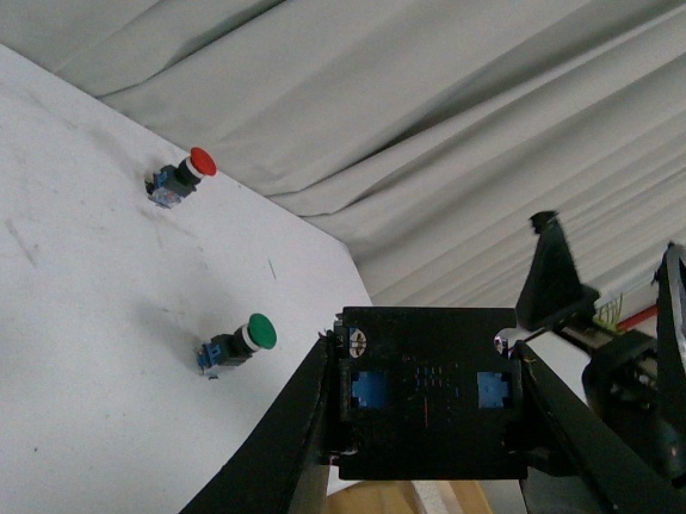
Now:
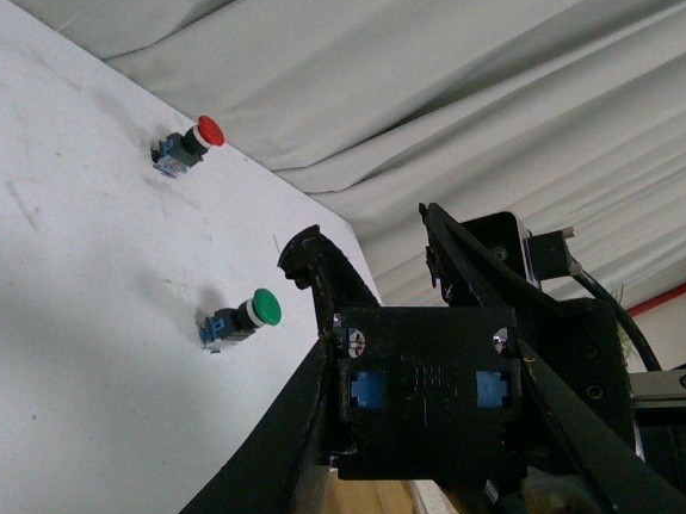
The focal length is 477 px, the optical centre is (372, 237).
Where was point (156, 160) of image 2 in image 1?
[151, 192]
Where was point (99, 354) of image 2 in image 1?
[98, 385]
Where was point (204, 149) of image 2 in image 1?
[197, 179]
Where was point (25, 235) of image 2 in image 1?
[25, 272]
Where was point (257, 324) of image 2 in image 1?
[253, 349]
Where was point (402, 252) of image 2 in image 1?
[399, 269]
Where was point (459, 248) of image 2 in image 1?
moved
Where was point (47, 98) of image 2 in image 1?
[44, 137]
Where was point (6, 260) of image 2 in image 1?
[6, 297]
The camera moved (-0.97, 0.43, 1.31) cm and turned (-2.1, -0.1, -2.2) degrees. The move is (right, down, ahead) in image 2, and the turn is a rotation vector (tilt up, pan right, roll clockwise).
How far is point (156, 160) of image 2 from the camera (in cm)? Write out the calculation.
Same point in image 1: (151, 192)
Lens distortion: small
Without the rotation = (151, 192) rotated by (2.1, 0.1, 2.2) degrees = (153, 166)
Parallax in y = 166 − 160 = 6 px, too small to triangulate
Depth ≈ 51.8 cm
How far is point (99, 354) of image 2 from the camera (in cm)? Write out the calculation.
Same point in image 1: (98, 385)
Lens distortion: small
Without the rotation = (98, 385) rotated by (2.1, 0.1, 2.2) degrees = (97, 355)
Parallax in x = 97 − 99 = -2 px, too small to triangulate
Depth ≈ 34.4 cm
